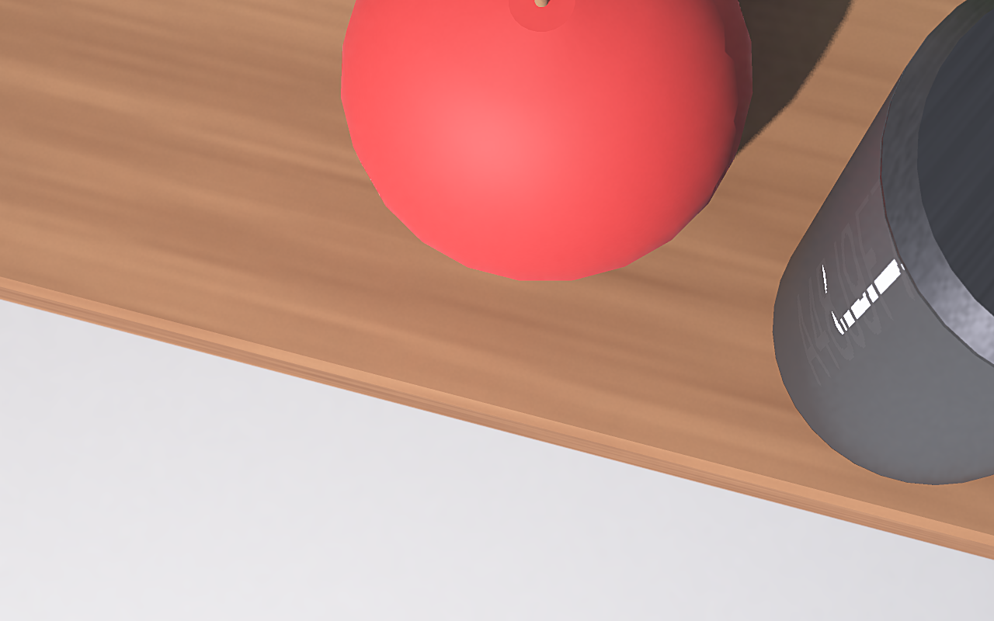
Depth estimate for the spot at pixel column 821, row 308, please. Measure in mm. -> 257 millimeters
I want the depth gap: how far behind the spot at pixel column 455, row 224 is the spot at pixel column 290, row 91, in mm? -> 64 millimeters
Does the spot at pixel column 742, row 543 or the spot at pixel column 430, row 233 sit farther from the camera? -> The spot at pixel column 742, row 543
